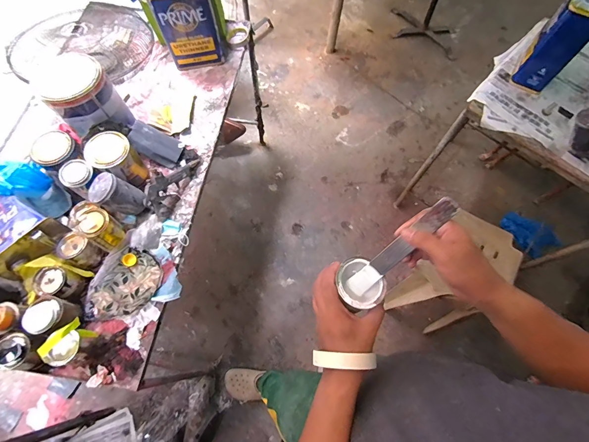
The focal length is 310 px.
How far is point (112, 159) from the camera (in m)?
0.76
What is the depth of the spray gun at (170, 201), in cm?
83.5
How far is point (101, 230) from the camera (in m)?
0.69
